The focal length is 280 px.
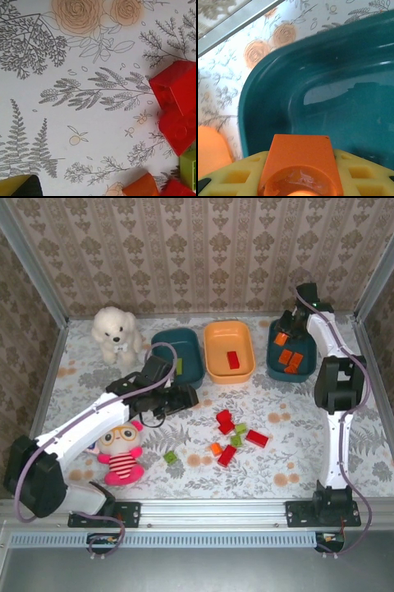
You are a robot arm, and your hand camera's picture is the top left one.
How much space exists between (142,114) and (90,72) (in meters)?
0.063

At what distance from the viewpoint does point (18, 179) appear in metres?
0.090

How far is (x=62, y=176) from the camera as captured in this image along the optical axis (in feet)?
0.755

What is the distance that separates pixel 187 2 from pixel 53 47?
0.133 metres

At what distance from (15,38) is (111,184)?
14.7 centimetres

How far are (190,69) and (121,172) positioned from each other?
111 mm

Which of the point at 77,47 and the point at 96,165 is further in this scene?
the point at 96,165

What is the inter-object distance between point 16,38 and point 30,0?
0.028 meters

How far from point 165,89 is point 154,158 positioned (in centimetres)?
7.3

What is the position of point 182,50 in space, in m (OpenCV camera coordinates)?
(0.081, -0.045, 0.256)

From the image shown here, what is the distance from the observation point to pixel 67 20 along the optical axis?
20.9 cm

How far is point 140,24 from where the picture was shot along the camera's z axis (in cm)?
23.3

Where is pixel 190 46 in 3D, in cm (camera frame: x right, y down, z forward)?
(9.0, -5.0, 25.9)

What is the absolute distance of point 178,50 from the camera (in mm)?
254

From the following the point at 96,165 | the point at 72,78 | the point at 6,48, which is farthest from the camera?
the point at 96,165

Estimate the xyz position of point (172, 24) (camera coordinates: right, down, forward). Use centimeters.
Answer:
(6.8, -6.8, 24.6)

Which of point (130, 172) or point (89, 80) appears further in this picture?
point (130, 172)

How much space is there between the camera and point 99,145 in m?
0.238

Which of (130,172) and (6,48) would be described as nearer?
(6,48)

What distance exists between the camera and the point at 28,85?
0.207 metres

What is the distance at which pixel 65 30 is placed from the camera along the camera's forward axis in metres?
0.210

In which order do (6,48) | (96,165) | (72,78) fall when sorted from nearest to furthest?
(6,48), (72,78), (96,165)

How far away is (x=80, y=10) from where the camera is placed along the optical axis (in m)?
0.211
